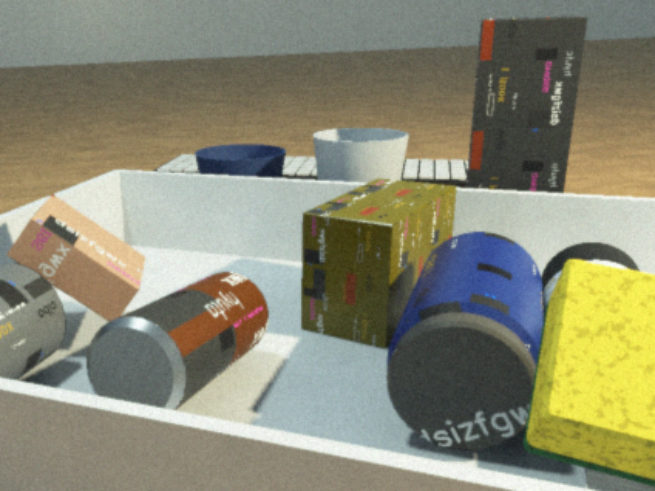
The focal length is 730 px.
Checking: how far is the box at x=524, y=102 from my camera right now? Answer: 62.3 cm
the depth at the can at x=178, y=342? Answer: 33.1 cm
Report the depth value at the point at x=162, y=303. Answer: 36.0 cm
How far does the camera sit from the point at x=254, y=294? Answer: 43.7 cm
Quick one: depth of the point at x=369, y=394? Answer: 42.3 cm
